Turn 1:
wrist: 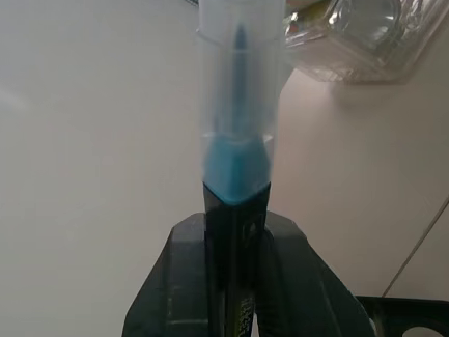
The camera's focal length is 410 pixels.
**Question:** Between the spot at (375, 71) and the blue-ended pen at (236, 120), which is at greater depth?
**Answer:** The spot at (375, 71).

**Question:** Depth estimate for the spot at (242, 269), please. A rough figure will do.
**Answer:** 79 millimeters.

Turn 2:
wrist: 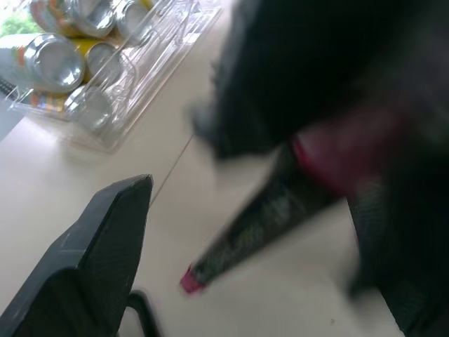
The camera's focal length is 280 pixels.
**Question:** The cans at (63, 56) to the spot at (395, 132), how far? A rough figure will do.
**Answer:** 316 millimeters.

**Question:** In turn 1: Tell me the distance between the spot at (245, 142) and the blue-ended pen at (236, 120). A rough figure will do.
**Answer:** 4 millimeters.

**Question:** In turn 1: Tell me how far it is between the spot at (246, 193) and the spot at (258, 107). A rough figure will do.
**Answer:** 15 millimeters.

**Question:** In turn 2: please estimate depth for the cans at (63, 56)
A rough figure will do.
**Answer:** 283 millimeters.

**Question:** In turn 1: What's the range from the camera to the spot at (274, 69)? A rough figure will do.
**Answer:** 67 millimeters.

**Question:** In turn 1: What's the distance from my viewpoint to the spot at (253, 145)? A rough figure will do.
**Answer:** 69 millimeters.

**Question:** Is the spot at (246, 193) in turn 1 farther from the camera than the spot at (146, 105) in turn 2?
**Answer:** No.

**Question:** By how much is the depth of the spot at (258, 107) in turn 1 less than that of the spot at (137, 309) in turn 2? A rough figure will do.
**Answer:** 152 millimeters.

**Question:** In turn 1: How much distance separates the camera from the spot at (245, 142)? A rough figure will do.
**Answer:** 68 millimeters.

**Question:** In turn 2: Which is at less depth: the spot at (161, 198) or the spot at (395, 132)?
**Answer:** The spot at (395, 132).

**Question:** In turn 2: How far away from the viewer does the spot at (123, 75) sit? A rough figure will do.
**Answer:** 322 millimeters.

